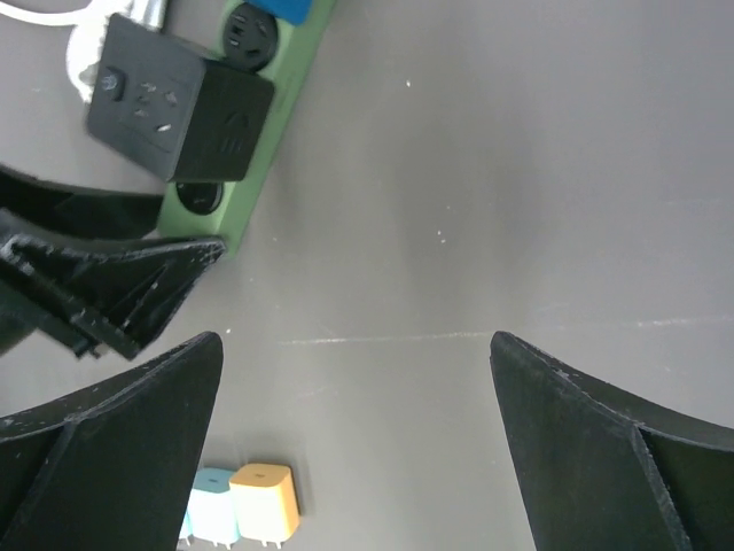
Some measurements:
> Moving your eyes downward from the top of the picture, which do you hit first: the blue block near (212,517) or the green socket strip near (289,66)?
The green socket strip
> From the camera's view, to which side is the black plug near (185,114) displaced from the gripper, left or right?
Left
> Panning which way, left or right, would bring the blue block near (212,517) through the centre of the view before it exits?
Left
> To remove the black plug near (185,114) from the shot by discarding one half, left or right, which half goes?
Left
